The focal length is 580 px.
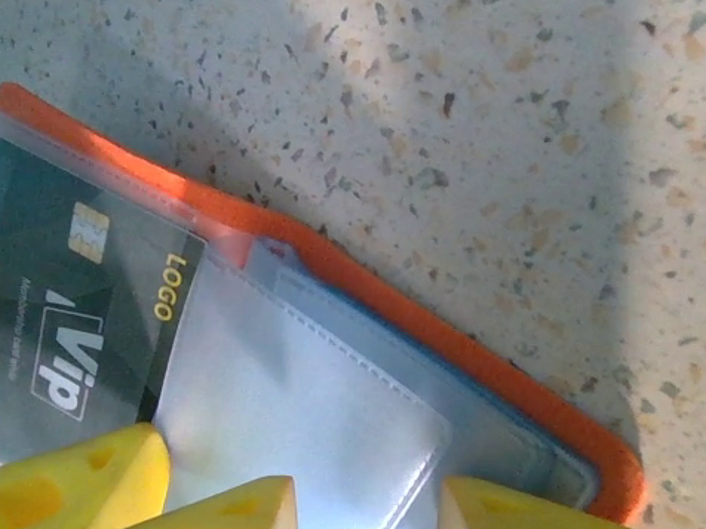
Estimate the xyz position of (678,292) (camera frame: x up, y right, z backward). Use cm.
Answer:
(-0.4, 4.3, -7.5)

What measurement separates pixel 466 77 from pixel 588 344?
4.4cm

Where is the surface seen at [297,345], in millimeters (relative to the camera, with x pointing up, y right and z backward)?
(-14, -10, -102)

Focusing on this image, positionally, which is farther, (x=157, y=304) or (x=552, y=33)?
(x=157, y=304)

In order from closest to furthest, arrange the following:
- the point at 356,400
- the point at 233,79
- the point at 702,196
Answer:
the point at 702,196 < the point at 356,400 < the point at 233,79

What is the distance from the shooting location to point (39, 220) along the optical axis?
12.2cm

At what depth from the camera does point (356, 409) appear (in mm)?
98

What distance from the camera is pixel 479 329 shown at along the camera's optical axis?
0.09 m

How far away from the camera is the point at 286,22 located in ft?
0.36

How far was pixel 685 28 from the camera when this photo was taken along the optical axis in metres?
0.07

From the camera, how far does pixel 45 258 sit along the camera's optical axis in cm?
12.4

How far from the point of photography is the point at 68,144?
11.5 cm

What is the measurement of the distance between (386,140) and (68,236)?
69 millimetres

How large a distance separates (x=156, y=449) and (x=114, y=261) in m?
0.04

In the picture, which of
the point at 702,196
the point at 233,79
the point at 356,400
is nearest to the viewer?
the point at 702,196

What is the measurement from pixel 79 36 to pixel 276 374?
0.355 feet

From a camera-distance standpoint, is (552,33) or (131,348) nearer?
(552,33)

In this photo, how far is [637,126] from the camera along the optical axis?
0.252ft

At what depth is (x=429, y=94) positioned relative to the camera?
0.310 ft

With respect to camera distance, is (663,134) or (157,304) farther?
(157,304)

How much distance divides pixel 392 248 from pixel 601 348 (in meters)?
0.04

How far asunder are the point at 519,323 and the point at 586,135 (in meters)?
0.03

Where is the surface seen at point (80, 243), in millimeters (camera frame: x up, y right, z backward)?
(4, -56, -119)
